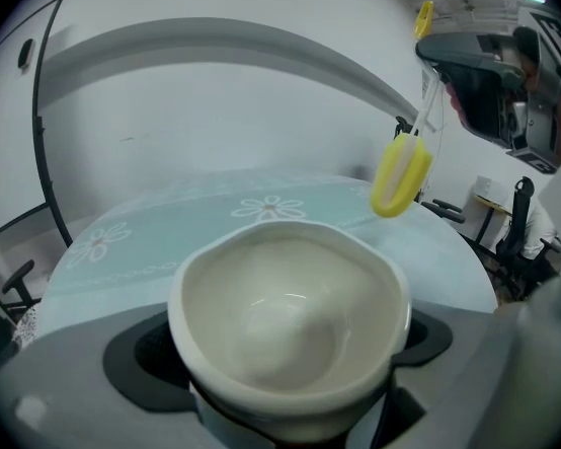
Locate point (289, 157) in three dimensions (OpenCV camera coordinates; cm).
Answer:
(5.3, -43.9, 95.3)

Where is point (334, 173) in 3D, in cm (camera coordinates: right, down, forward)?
(44.2, -41.9, 117.6)

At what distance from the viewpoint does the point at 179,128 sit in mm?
624

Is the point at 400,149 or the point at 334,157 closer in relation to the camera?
the point at 400,149

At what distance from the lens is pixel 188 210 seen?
0.323m

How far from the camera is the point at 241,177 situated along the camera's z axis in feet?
1.997

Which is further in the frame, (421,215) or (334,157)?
(334,157)

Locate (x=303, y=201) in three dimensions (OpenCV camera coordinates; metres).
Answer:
(0.056, -0.058, 0.371)

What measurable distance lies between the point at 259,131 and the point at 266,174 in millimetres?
359

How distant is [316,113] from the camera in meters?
0.893

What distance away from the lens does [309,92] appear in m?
0.810

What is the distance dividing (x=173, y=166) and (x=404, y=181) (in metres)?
0.920

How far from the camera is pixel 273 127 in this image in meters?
0.828

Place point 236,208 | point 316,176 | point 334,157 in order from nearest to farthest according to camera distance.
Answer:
point 236,208 → point 316,176 → point 334,157

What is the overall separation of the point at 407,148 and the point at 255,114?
891 millimetres

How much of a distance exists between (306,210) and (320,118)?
3.144 ft

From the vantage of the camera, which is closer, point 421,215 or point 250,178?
point 421,215

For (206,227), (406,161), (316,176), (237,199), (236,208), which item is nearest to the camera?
(406,161)

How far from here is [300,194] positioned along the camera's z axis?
0.422 m

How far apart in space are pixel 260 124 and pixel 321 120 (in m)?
0.451

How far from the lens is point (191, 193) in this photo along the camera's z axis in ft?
1.454

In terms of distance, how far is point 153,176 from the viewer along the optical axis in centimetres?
65.6

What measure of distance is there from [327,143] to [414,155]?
109.8 cm
